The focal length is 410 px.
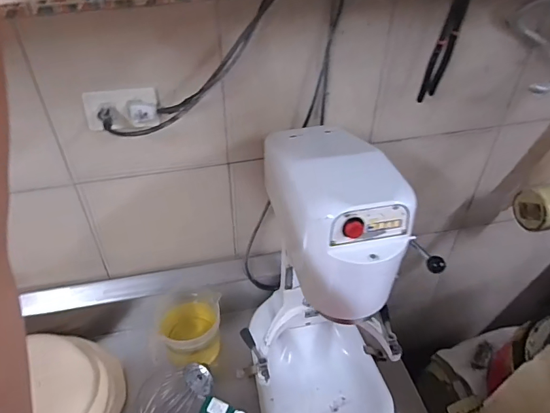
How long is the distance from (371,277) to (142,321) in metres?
0.640

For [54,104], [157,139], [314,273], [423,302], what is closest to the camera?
[314,273]

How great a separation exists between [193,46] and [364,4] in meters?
0.291

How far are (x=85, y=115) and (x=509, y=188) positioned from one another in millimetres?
942

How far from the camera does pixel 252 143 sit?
80.9 cm

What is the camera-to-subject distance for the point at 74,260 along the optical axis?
84.7 centimetres

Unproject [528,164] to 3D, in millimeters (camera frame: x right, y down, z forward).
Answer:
(570, -93, 992)

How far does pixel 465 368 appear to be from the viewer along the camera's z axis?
3.293 feet

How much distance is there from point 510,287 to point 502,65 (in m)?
0.813

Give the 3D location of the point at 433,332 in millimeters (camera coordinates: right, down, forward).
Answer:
(501, 403, 1348)

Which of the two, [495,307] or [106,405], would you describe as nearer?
[106,405]

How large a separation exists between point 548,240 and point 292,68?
1.033m

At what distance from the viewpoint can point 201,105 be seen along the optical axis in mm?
730

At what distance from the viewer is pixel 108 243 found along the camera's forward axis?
0.877 metres

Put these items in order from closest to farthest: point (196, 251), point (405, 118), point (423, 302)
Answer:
point (405, 118) → point (196, 251) → point (423, 302)

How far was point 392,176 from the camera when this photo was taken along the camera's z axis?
0.551m

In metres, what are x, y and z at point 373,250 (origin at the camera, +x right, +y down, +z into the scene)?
(0.120, 0.054, 0.519)

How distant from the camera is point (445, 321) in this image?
134.9cm

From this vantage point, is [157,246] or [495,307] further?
[495,307]

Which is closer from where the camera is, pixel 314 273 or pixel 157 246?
pixel 314 273

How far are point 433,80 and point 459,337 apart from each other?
942mm

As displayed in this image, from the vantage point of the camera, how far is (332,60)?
75.3cm

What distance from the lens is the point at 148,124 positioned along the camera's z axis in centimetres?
70.2
